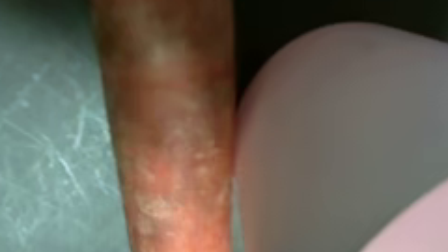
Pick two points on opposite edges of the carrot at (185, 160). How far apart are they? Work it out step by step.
Actual size ≈ 2.4 cm
Endpoints: (117, 172), (231, 153)
Size in the image = √((231 - 117)² + (172 - 153)²) = 116 px
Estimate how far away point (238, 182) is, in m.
0.132
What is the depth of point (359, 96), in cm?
9.9
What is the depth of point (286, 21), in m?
0.146
